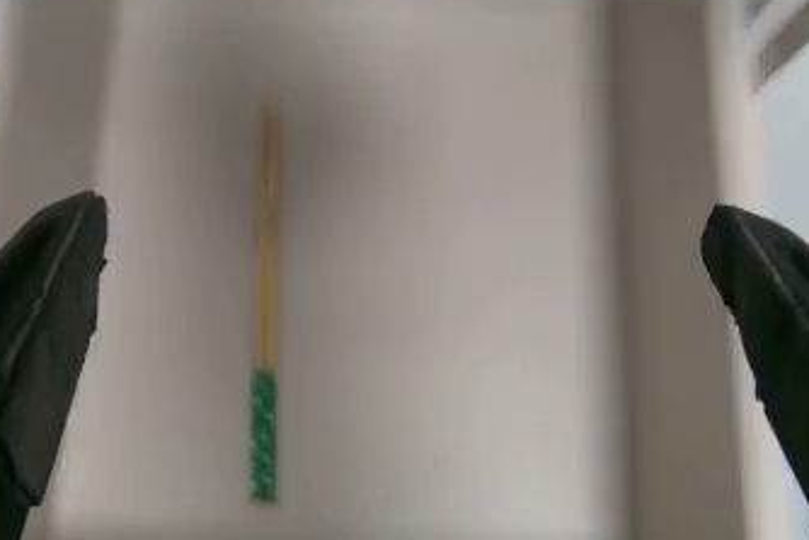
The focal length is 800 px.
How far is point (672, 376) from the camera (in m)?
0.384
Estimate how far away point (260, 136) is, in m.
0.487
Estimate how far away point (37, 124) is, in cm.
39.6
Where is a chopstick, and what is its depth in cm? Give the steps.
Location: (267, 306)
Endpoints: (263, 502), (269, 110)
Size in pixels = sqrt((269 - 263)^2 + (502 - 110)^2) = 392 px
True size ≈ 23.2 cm
Distance = focal length * true size / size in pixels = 800 * 23.2 / 392 = 47.3 cm
